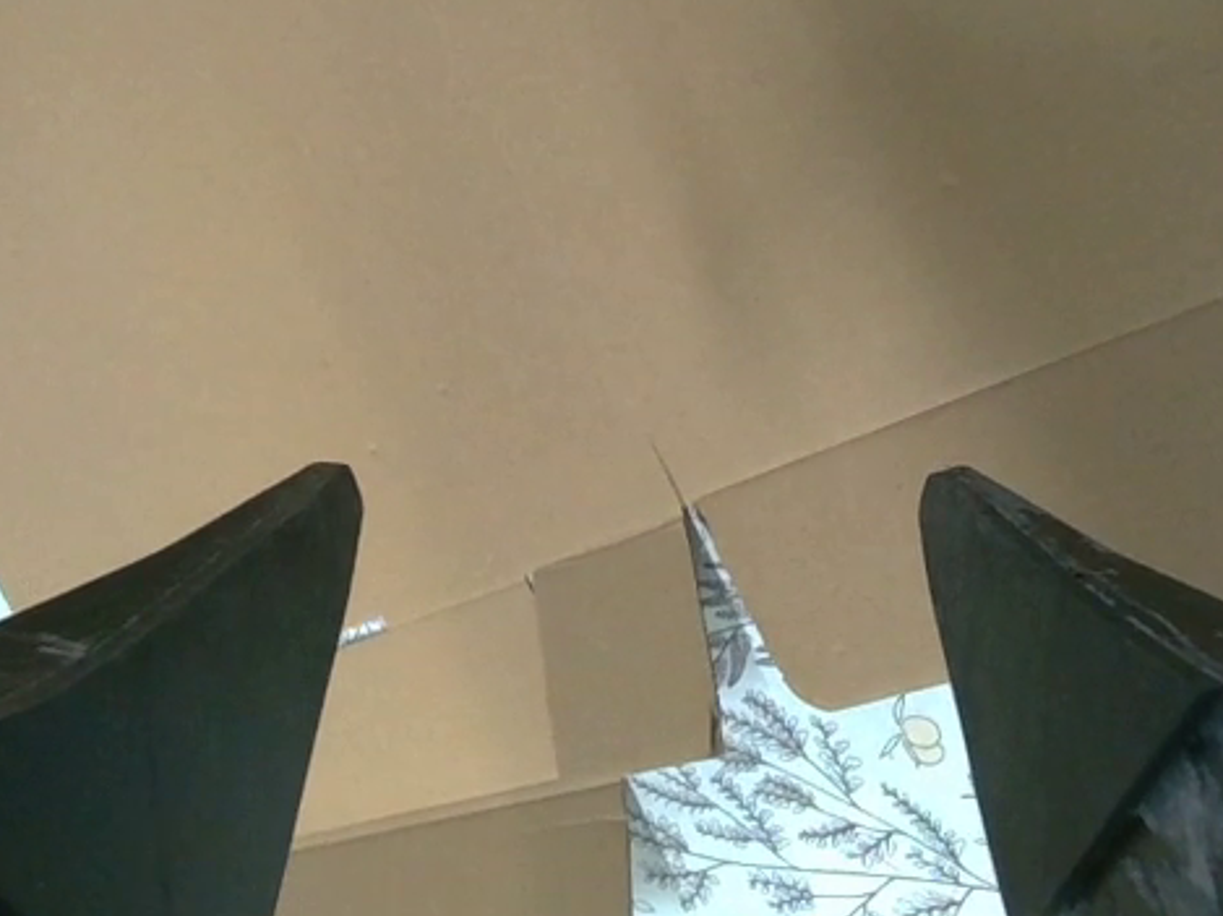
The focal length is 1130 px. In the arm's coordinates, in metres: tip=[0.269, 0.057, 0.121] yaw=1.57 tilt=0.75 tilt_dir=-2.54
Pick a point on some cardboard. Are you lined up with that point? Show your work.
Cardboard: at (530, 97)
Where the gripper would land if lowered vertically: (889, 305)
Offset right in the picture: about -0.092 m
Offset up in the picture: about 0.043 m
Picture right, in the arm's axes = (cos(yaw), sin(yaw)) = (cos(1.57), sin(1.57)) = (0.001, 1.000)
Picture up, in the arm's axes = (-sin(yaw), cos(yaw)) = (-1.000, 0.001)
Move = offset right * picture right + offset up * picture up = -0.092 * (0.001, 1.000) + 0.043 * (-1.000, 0.001) = (-0.043, -0.092) m
Target = tip + move = (0.269, 0.057) + (-0.043, -0.092) = (0.226, -0.035) m
Length of the move = sqrt((-0.043)^2 + (-0.092)^2) = 0.102 m
Lined up (within 0.02 m)? 0.102 >= 0.02, so no
